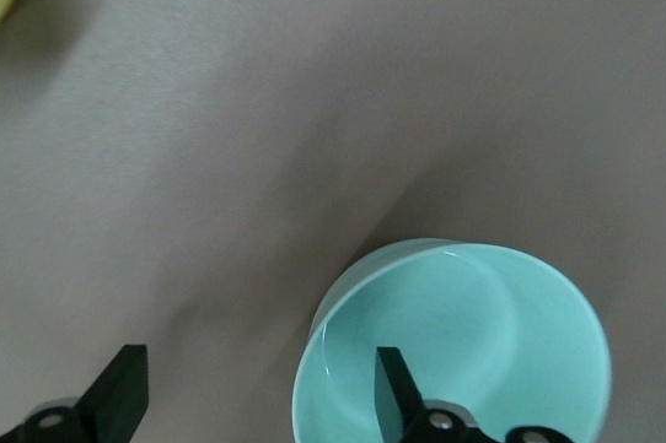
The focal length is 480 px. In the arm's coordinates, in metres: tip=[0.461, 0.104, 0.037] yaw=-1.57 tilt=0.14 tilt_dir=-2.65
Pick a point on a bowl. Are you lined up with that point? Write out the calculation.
Bowl: at (485, 339)
Going straight down, the gripper lands at: (262, 312)
Error right in the picture ≈ 0.097 m
Error up in the picture ≈ -0.016 m
Picture right, in the arm's axes = (cos(yaw), sin(yaw)) = (cos(-1.57), sin(-1.57)) = (0.001, -1.000)
Picture up, in the arm's axes = (-sin(yaw), cos(yaw)) = (1.000, 0.001)
Move = error right × picture right + error up × picture up = 0.097 × (0.001, -1.000) + (-0.016) × (1.000, 0.001) = (-0.016, -0.097) m
Target = tip + move = (0.461, 0.104) + (-0.016, -0.097) = (0.445, 0.007) m
Length of the move = √((-0.016)² + (-0.097)²) = 0.098 m
Lined up (within 0.02 m)? 0.098 ≥ 0.02, so no
